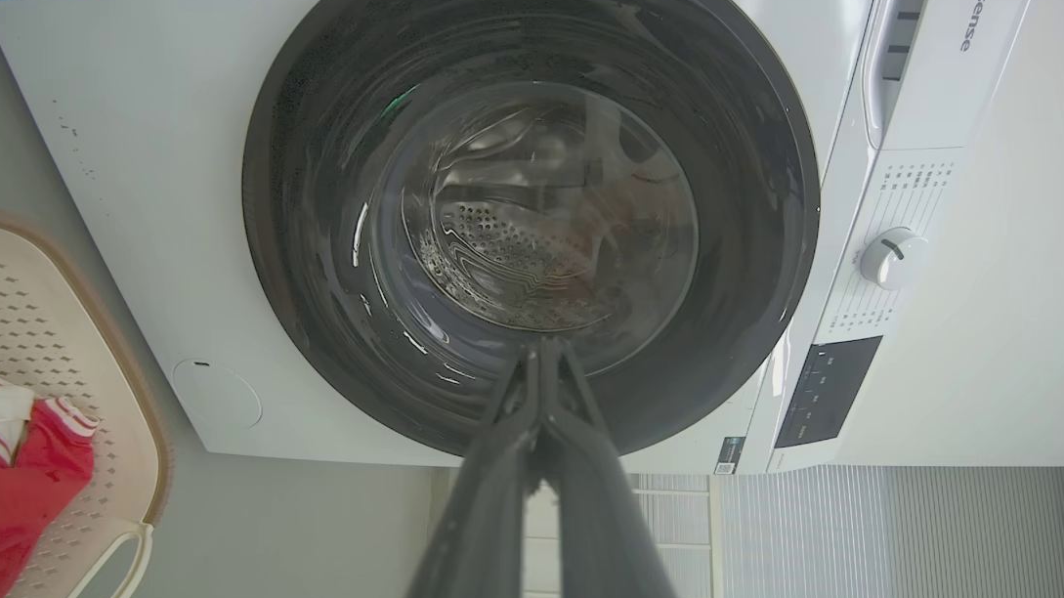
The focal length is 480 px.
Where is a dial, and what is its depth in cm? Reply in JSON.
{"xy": [893, 257], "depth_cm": 43.9}
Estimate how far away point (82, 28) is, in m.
0.365
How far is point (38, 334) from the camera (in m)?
0.367
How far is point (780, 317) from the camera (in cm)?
44.3
